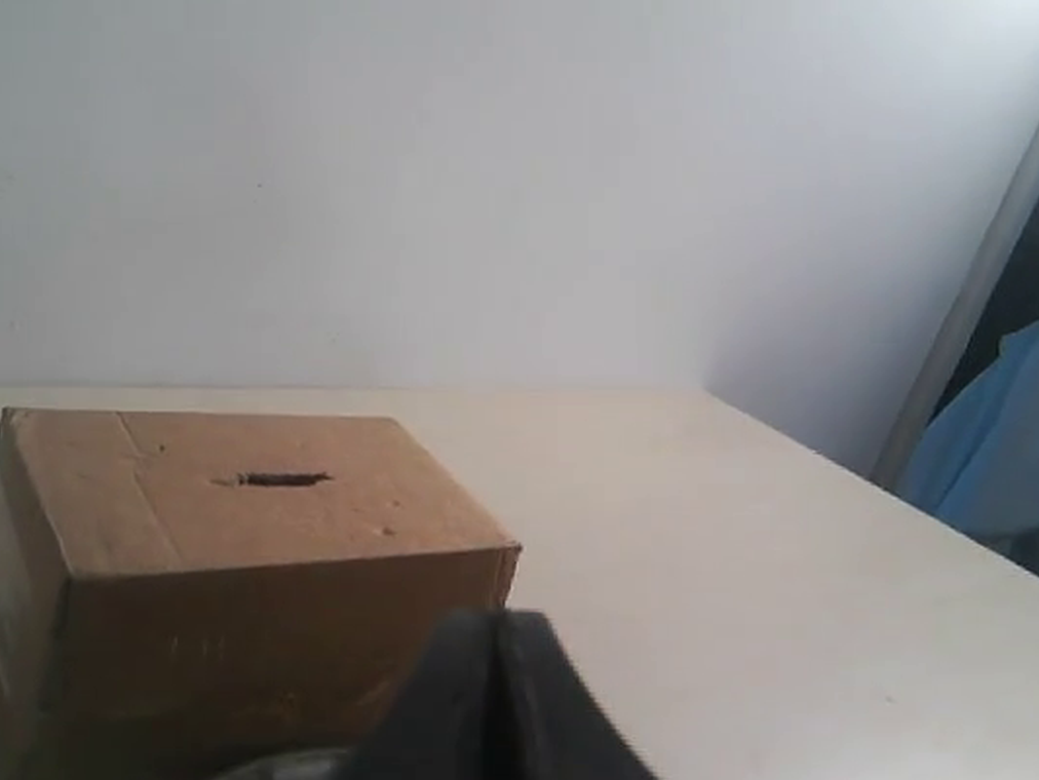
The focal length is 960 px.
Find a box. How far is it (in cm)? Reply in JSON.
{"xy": [207, 593], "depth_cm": 34.5}
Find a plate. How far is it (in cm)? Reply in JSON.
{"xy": [293, 775], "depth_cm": 38.9}
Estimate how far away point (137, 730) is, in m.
0.35
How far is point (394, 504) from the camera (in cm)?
43.0
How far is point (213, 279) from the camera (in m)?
0.72
